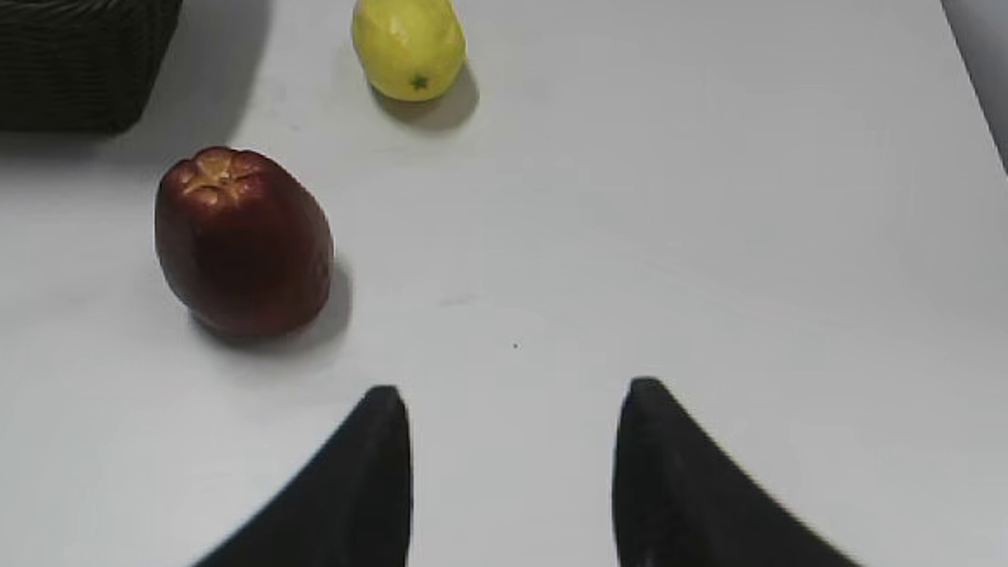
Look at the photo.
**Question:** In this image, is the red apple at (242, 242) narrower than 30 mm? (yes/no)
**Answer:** no

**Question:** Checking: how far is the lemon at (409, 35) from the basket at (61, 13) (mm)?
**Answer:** 172

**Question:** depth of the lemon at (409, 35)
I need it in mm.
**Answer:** 481

